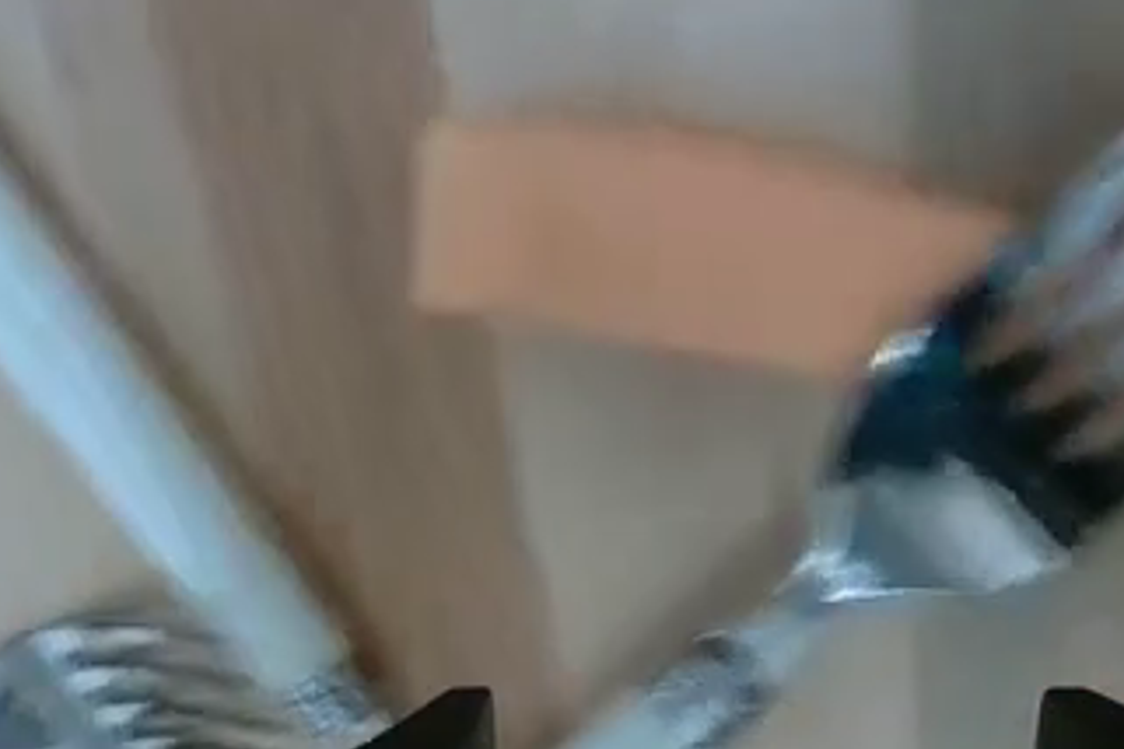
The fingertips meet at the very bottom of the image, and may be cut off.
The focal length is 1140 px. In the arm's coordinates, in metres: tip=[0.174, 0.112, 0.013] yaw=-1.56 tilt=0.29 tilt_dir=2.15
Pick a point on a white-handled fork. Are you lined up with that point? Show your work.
White-handled fork: pixel (933, 516)
Spot straight below the gripper: (803, 608)
Offset right in the picture: about 0.012 m
Offset up in the picture: about 0.020 m
Picture right, in the arm's axes = (cos(yaw), sin(yaw)) = (cos(-1.56), sin(-1.56)) = (0.011, -1.000)
Picture up, in the arm's axes = (-sin(yaw), cos(yaw)) = (1.000, 0.011)
Move = offset right * picture right + offset up * picture up = 0.012 * (0.011, -1.000) + 0.020 * (1.000, 0.011) = (0.020, -0.012) m
Target = tip + move = (0.174, 0.112) + (0.020, -0.012) = (0.194, 0.100) m
Length of the move = sqrt(0.020^2 + (-0.012)^2) = 0.023 m
Lined up (within 0.02 m)? 0.023 >= 0.02, so no
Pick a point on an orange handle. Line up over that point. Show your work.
Orange handle: pixel (688, 253)
Spot straight below the gripper: (803, 608)
Offset right in the picture: about -0.013 m
Offset up in the picture: about 0.041 m
Picture right, in the arm's axes = (cos(yaw), sin(yaw)) = (cos(-1.56), sin(-1.56)) = (0.011, -1.000)
Picture up, in the arm's axes = (-sin(yaw), cos(yaw)) = (1.000, 0.011)
Move = offset right * picture right + offset up * picture up = -0.013 * (0.011, -1.000) + 0.041 * (1.000, 0.011) = (0.041, 0.013) m
Target = tip + move = (0.174, 0.112) + (0.041, 0.013) = (0.215, 0.125) m
Length of the move = sqrt(0.041^2 + 0.013^2) = 0.043 m
Lined up to begin with (within 0.02 m)? 0.043 >= 0.02, so no
